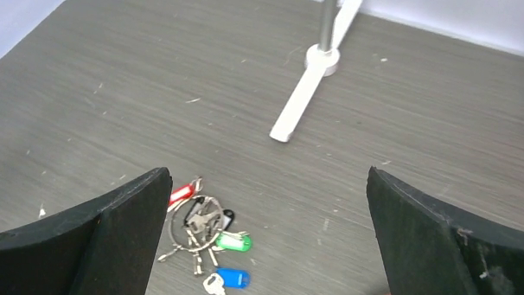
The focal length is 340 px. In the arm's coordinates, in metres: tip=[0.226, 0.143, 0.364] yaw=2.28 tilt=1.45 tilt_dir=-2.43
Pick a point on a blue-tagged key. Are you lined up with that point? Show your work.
Blue-tagged key: pixel (235, 278)
Where the gripper would land, going straight down: (285, 294)
Error right in the picture ≈ -0.066 m
Error up in the picture ≈ 0.018 m
Picture right, in the arm's axes = (cos(yaw), sin(yaw)) = (cos(2.28), sin(2.28)) = (-0.651, 0.759)
Picture up, in the arm's axes = (-sin(yaw), cos(yaw)) = (-0.759, -0.651)
Move = error right × picture right + error up × picture up = -0.066 × (-0.651, 0.759) + 0.018 × (-0.759, -0.651) = (0.029, -0.062) m
Target = tip + move = (0.226, 0.143) + (0.029, -0.062) = (0.255, 0.081) m
Length of the move = √(0.029² + (-0.062)²) = 0.068 m
Lined up (within 0.02 m)? 0.068 ≥ 0.02, so no
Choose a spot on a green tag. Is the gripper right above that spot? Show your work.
Green tag: pixel (239, 243)
Where the gripper would land, going straight down: (285, 294)
Error right in the picture ≈ -0.063 m
Error up in the picture ≈ 0.065 m
Picture right, in the arm's axes = (cos(yaw), sin(yaw)) = (cos(2.28), sin(2.28)) = (-0.651, 0.759)
Picture up, in the arm's axes = (-sin(yaw), cos(yaw)) = (-0.759, -0.651)
Move = error right × picture right + error up × picture up = -0.063 × (-0.651, 0.759) + 0.065 × (-0.759, -0.651) = (-0.008, -0.090) m
Target = tip + move = (0.226, 0.143) + (-0.008, -0.090) = (0.218, 0.053) m
Length of the move = √((-0.008)² + (-0.090)²) = 0.090 m
Lined up (within 0.02 m)? 0.090 ≥ 0.02, so no
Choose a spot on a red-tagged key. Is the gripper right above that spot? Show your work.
Red-tagged key: pixel (183, 194)
Where the gripper would land, going straight down: (285, 294)
Error right in the picture ≈ -0.151 m
Error up in the picture ≈ 0.140 m
Picture right, in the arm's axes = (cos(yaw), sin(yaw)) = (cos(2.28), sin(2.28)) = (-0.651, 0.759)
Picture up, in the arm's axes = (-sin(yaw), cos(yaw)) = (-0.759, -0.651)
Move = error right × picture right + error up × picture up = -0.151 × (-0.651, 0.759) + 0.140 × (-0.759, -0.651) = (-0.008, -0.206) m
Target = tip + move = (0.226, 0.143) + (-0.008, -0.206) = (0.218, -0.063) m
Length of the move = √((-0.008)² + (-0.206)²) = 0.206 m
Lined up (within 0.02 m)? 0.206 ≥ 0.02, so no
